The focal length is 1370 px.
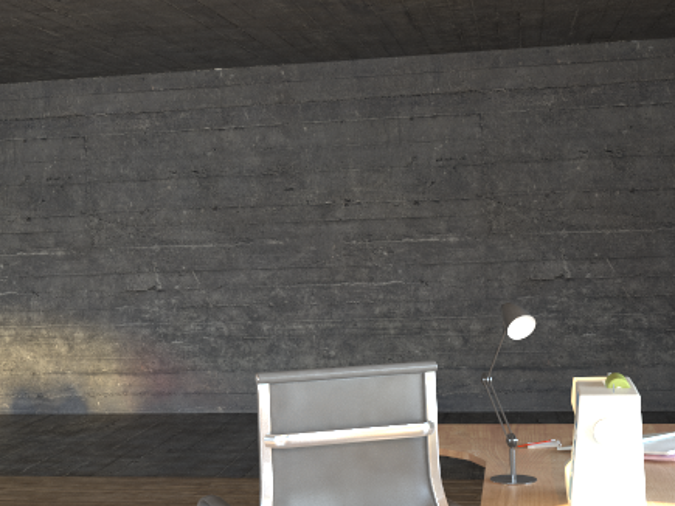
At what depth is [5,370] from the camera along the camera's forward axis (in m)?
10.6

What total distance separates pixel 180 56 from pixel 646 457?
6.48 meters

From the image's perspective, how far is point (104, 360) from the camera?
413 inches

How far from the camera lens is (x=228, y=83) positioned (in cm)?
1029

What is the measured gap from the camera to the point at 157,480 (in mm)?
7284

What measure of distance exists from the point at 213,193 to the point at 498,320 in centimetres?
229

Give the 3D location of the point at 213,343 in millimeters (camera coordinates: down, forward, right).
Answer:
(685, 10365, -940)

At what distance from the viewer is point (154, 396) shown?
1044 cm

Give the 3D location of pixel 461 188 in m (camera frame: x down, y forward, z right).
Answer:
(-0.47, 10.10, 0.89)

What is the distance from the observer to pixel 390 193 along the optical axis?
10.2 metres

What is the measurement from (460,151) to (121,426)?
3148 mm

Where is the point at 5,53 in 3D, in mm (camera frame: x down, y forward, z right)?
(-1300, 8713, -2160)

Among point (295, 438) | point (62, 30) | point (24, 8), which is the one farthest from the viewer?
point (62, 30)

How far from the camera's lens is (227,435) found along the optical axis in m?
9.28

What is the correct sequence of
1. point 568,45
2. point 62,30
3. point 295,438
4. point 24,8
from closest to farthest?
1. point 295,438
2. point 24,8
3. point 62,30
4. point 568,45

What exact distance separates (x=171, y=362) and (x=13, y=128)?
222 cm

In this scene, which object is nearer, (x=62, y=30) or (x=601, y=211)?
(x=62, y=30)

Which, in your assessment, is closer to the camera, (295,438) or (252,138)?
(295,438)

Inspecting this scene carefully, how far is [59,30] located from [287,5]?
141cm

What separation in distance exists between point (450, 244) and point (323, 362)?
1.28 m

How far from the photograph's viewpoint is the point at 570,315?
10.0 metres

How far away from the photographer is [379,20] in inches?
323

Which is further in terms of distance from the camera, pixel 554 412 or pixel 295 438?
pixel 554 412
